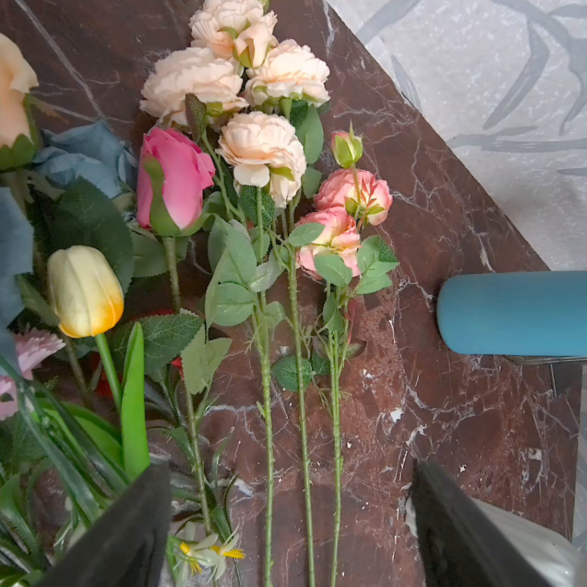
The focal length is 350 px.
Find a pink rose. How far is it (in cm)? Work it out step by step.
Pixel: (188, 165)
Opposite edges: (138, 175), (212, 184)
Apparent span = √((212 − 138)² + (184 − 175)²) = 75 px
Physical span ≈ 4.3 cm
Depth = focal length × physical span / apparent span = 350 × 4.3 / 75 = 20.1 cm
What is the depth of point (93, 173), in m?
0.187
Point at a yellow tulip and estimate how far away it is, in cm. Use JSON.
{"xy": [83, 287], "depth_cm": 17.3}
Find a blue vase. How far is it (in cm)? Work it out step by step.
Pixel: (540, 313)
Opposite edges: (560, 271), (560, 355)
Apparent span = 355 − 271 = 84 px
Physical span ≈ 8.3 cm
Depth = focal length × physical span / apparent span = 350 × 8.3 / 84 = 34.6 cm
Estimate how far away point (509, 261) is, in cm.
60.5
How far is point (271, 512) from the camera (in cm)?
29.7
